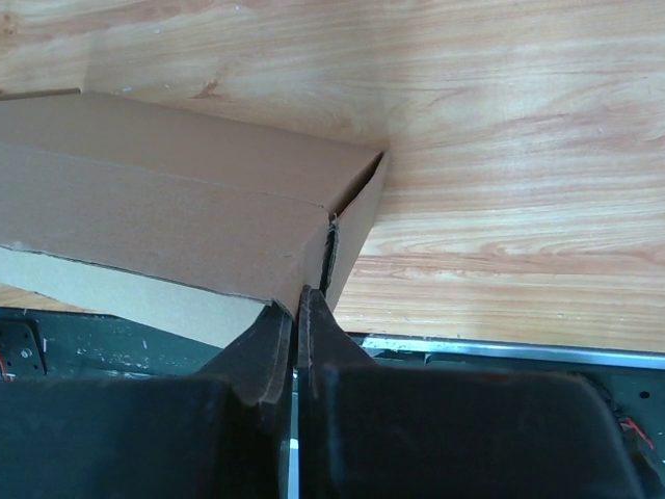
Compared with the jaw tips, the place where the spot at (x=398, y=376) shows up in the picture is lower.
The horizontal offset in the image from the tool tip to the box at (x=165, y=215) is 1.6 inches to the left.
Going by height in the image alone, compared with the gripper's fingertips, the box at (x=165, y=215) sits higher.
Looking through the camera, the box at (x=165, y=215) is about 6.3 inches away.
